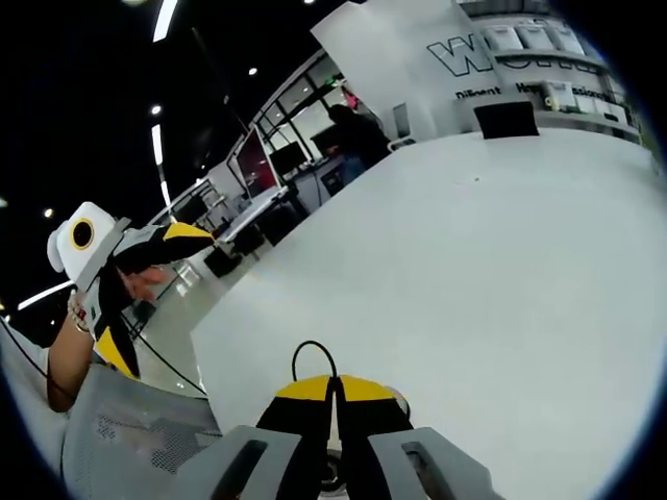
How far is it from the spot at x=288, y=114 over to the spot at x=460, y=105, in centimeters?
311 cm

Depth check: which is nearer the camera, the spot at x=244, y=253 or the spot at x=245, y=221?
the spot at x=245, y=221

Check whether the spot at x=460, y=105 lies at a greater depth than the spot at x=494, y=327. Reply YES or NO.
YES

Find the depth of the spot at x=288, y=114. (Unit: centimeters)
337 cm

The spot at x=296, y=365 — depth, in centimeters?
23 cm

